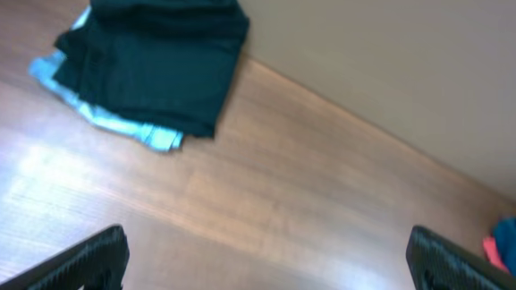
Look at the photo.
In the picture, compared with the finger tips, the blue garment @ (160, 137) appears higher.
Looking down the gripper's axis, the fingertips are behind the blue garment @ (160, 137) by 35.8 centimeters.
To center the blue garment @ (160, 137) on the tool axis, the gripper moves 18.1 centimeters to the left and 13.9 centimeters down.
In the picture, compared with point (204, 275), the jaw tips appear higher.
